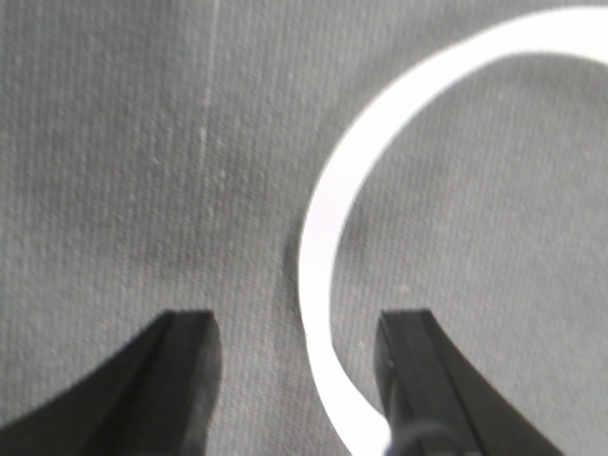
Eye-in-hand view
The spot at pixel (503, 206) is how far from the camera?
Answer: About 14.6 centimetres
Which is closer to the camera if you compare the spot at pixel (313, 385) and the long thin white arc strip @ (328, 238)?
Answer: The long thin white arc strip @ (328, 238)
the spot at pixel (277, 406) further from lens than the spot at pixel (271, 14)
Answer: Yes
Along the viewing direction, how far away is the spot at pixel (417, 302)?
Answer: About 14.9 centimetres
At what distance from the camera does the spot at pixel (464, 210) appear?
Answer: About 14.4 centimetres
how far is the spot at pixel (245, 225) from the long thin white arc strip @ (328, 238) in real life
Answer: About 2.4 centimetres
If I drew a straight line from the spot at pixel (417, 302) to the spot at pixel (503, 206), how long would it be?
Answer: About 4.0 centimetres
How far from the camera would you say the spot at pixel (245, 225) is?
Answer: About 13.6 centimetres
